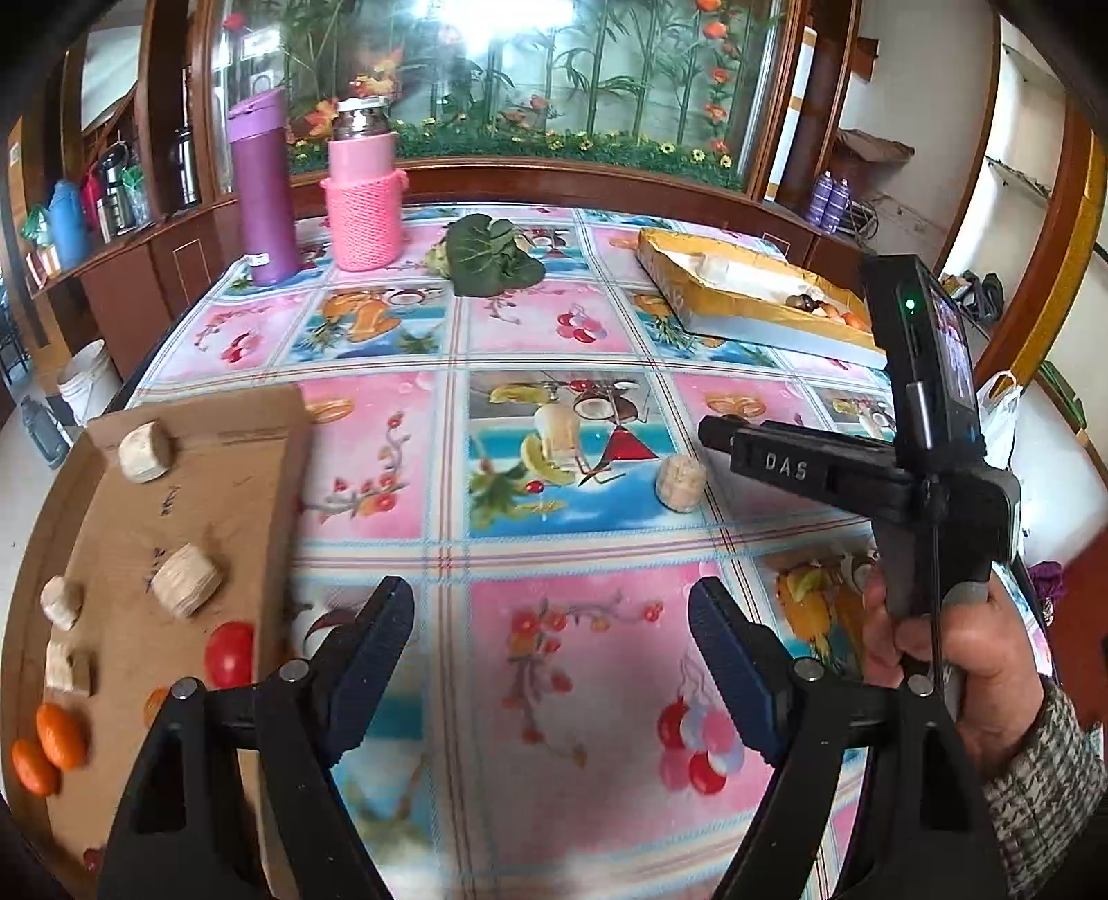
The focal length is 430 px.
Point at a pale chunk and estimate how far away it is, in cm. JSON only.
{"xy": [679, 482], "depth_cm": 21.3}
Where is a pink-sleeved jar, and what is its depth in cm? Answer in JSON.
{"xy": [363, 194], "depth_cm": 31.6}
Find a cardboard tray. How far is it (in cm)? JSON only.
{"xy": [228, 449], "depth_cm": 20.8}
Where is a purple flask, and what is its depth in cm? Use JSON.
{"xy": [260, 190], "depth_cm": 28.5}
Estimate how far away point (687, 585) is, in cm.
19.5
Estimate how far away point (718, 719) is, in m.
0.15
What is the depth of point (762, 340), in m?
0.36
